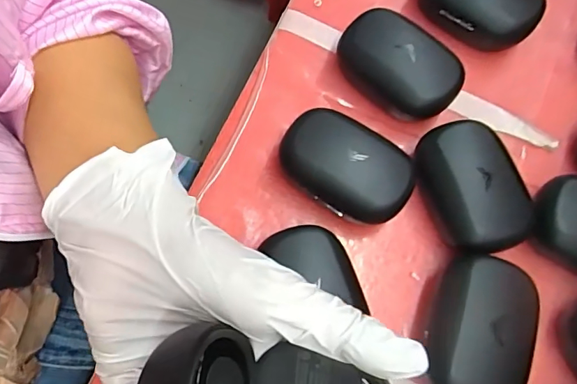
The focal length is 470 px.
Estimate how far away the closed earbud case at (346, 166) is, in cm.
30.7
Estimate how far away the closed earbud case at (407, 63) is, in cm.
33.0
